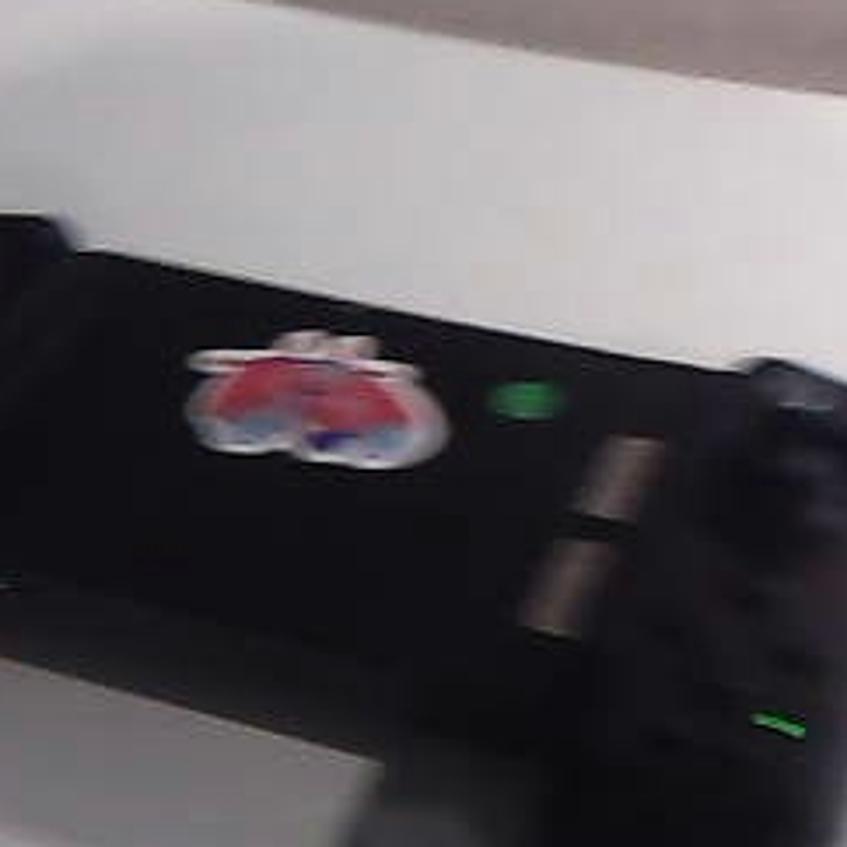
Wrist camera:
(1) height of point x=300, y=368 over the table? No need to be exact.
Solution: 28 mm.
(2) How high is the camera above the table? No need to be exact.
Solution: 223 mm.
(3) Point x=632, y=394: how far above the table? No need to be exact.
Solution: 27 mm.
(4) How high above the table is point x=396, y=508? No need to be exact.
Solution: 28 mm.
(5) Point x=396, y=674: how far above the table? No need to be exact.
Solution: 27 mm.
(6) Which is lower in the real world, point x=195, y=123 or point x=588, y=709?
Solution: Point x=195, y=123.
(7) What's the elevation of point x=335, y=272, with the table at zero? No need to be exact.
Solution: 0 mm.
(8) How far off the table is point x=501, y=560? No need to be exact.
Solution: 28 mm.
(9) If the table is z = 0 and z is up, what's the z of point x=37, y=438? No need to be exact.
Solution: 30 mm.
